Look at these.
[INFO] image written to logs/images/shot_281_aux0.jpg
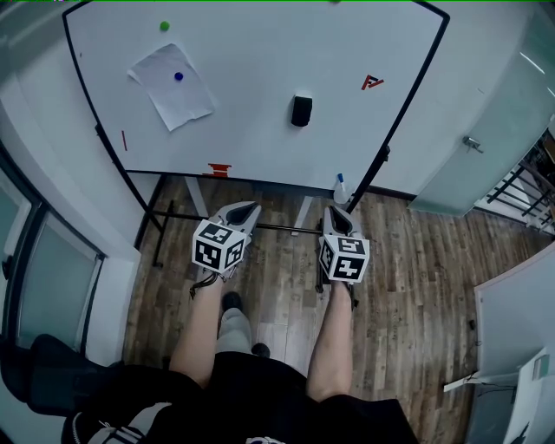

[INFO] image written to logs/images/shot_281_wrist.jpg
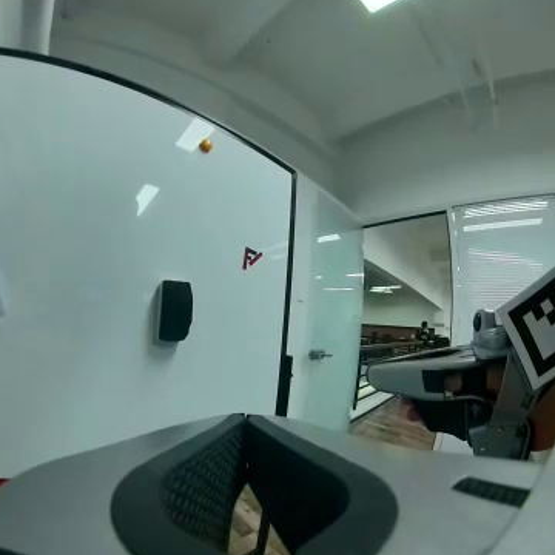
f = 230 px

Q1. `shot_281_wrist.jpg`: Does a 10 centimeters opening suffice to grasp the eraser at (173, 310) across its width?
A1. yes

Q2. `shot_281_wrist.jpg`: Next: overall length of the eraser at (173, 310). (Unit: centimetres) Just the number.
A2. 11.5

